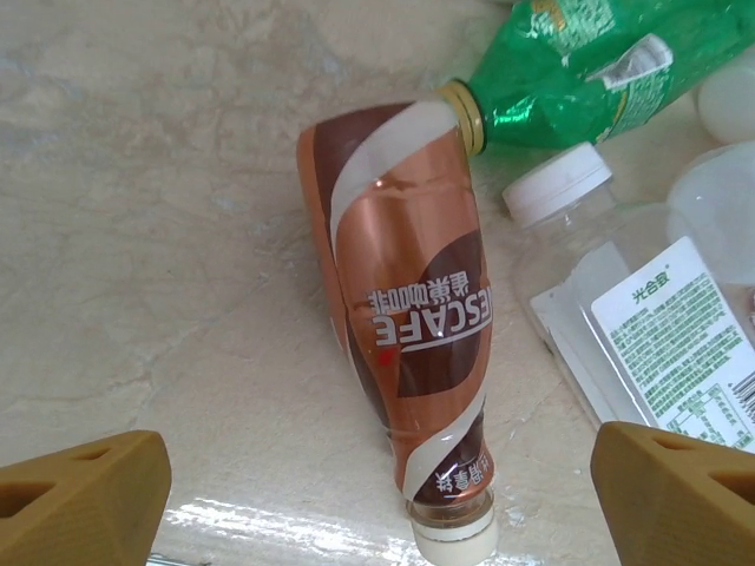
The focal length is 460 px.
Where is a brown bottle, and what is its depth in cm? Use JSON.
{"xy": [383, 170], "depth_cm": 13.7}
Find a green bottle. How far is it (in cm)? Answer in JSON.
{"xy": [575, 71], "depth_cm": 18.3}
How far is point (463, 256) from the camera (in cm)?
14.4
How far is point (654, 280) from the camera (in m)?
0.173
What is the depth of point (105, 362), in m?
0.175
